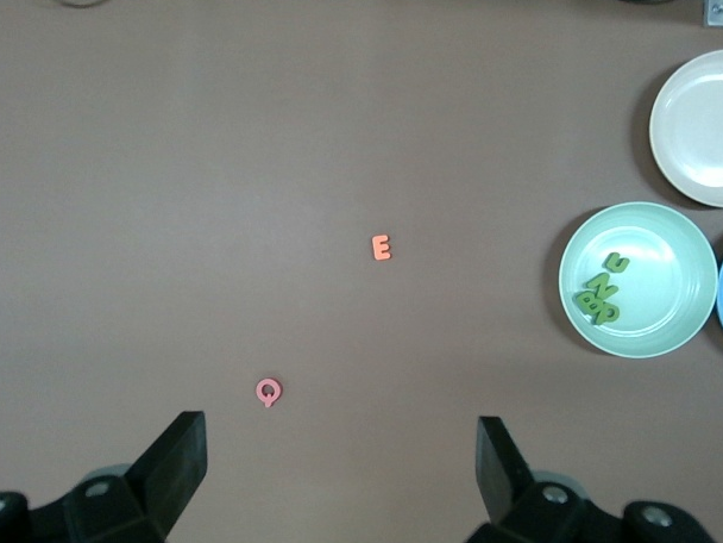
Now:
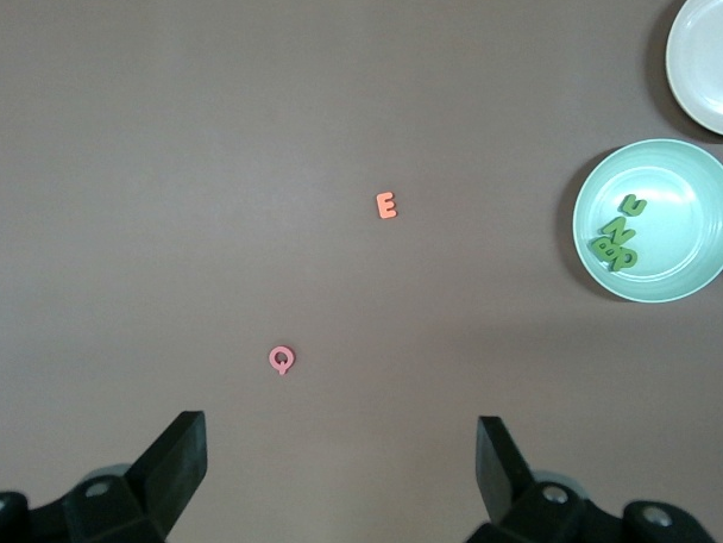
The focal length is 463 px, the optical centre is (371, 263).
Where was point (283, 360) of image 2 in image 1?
[270, 392]
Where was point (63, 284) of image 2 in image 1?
[58, 302]
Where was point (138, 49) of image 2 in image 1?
[155, 84]
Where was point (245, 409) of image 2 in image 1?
[228, 439]
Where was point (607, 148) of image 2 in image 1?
[593, 207]
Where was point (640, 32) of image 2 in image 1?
[627, 103]
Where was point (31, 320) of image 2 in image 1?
[22, 337]
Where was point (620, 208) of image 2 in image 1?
[604, 265]
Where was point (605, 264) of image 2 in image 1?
[589, 318]
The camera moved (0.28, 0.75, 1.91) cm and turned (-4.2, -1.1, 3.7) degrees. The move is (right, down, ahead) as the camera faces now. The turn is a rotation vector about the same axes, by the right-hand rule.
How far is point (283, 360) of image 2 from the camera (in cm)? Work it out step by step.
Same point in image 1: (270, 392)
Lens distortion: small
With the camera's turn undone = (270, 392) rotated by (4.2, 1.1, -3.7) degrees = (288, 361)
Parallax in x = 288 - 283 = 5 px, too small to triangulate
Depth by eye ≈ 62.5 cm
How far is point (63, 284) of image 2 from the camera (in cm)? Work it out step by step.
Same point in image 1: (58, 302)
Lens distortion: small
With the camera's turn undone = (58, 302) rotated by (4.2, 1.1, -3.7) degrees = (74, 287)
Parallax in x = 74 - 63 = 11 px
Pixels from centre = 74 - 371 = -297 px
Depth = (focal length · move right - pixels from centre · move ahead) / parallax = (463 · 0.28 - (-297) · 1.91) / 11 = (129.64 - (-567.27)) / 11 = 696.91 / 11 = 63.4 cm
